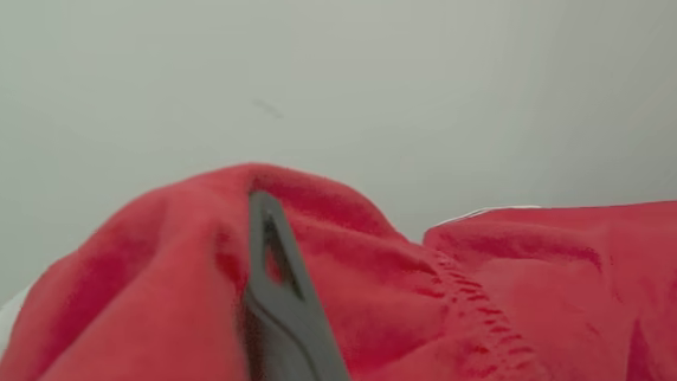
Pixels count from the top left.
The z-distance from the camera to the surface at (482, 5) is 66.4 centimetres.
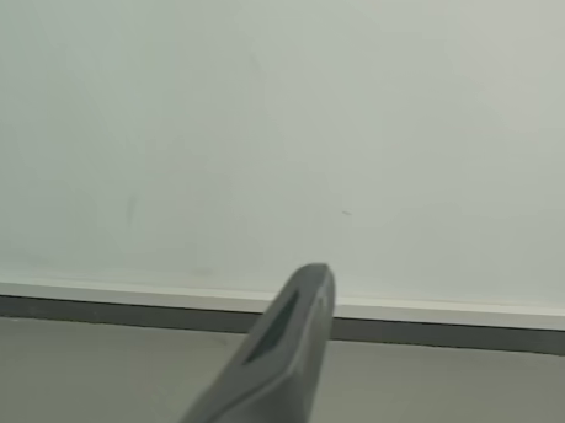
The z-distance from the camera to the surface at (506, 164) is 61.5 centimetres.
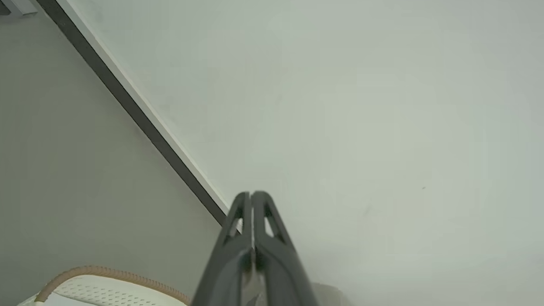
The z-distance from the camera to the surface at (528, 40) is 61.6 centimetres.
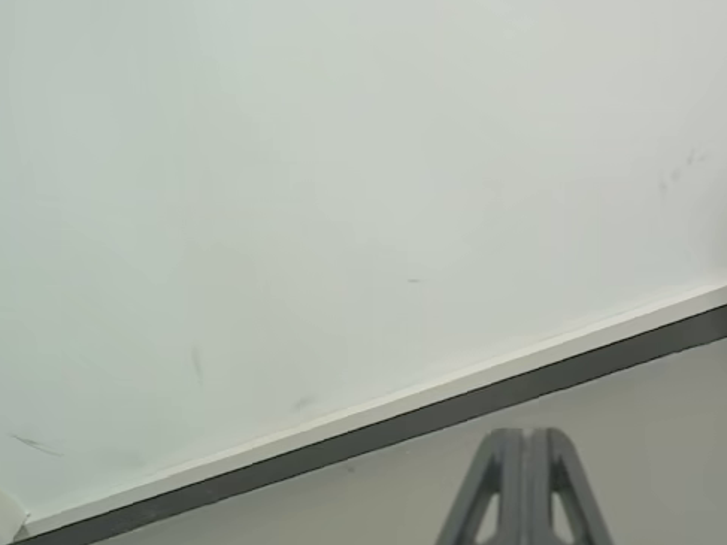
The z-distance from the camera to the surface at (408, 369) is 84.1 centimetres.
